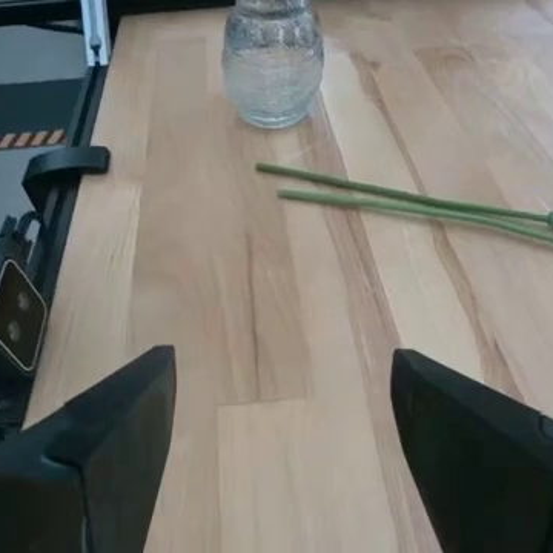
Q1. How far does the arm still need to advance before the fingertips are even with the stem at <472, 208> in cm? Just the number.
A1. 20.8

Q2. What's the lateral misalignment of the stem at <472, 208> relative to the jaws in cm?
A2. 13.3 right

